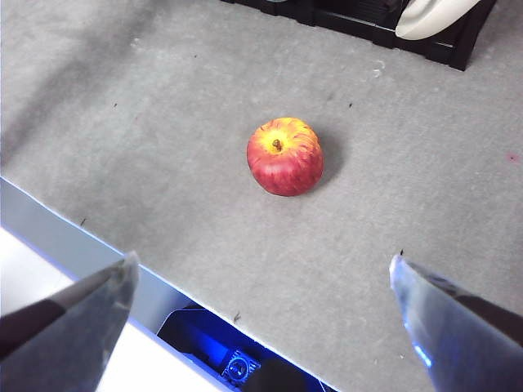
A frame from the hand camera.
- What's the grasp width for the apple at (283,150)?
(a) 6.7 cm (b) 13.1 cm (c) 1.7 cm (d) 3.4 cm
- (a)
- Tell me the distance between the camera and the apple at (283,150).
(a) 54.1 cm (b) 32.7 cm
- (b)
